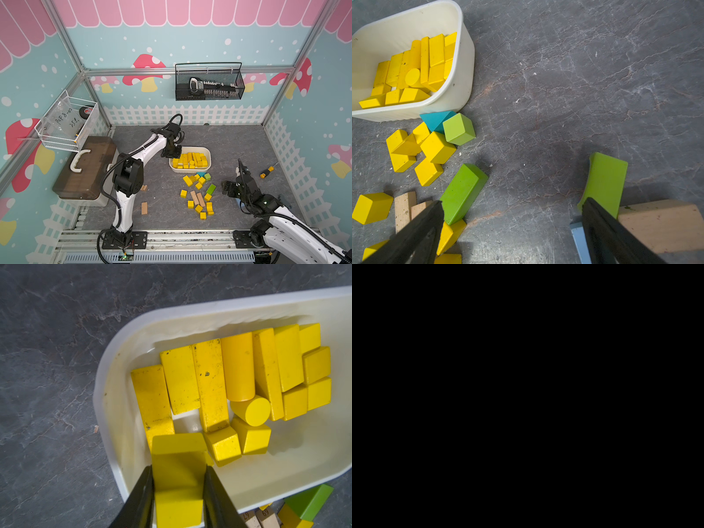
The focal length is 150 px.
<question>Camera distance of the surface at <574, 170>?
A) 187 millimetres
B) 404 millimetres
C) 86 millimetres
D) 40 millimetres</question>
<answer>A)</answer>
<question>Does the teal wedge seen at <437, 119> lie farther from the camera than the green bar seen at <463, 192>?
A) No
B) Yes</question>
<answer>B)</answer>
<question>Out of the surface at <564, 196> and the surface at <574, 44>, which one is the farther away?
A) the surface at <564, 196>
B) the surface at <574, 44></question>
<answer>B)</answer>
<question>Check whether the distance from the camera to the surface at <429, 128> is below 100 millimetres.
A) Yes
B) No</question>
<answer>B)</answer>
<question>Say the depth of the surface at <378, 205>.
A) 192 millimetres
B) 331 millimetres</question>
<answer>A)</answer>
<question>The surface at <464, 63>: less than 130 millimetres from camera?
A) Yes
B) No</question>
<answer>B)</answer>
